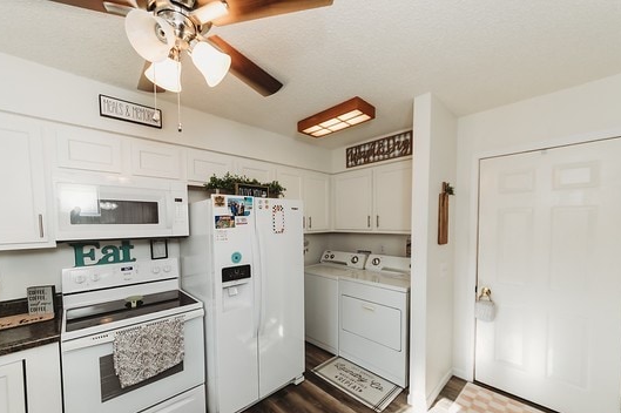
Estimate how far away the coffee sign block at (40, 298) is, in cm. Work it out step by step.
Edge pixels: (40, 285), (40, 314)
True size: about 18.8 cm
Apparent size = 314 - 285 = 29 px
Focal length: about 250 px
Distance from the camera = focal length * true size / apparent size = 250 * 18.8 / 29 = 162.1 cm
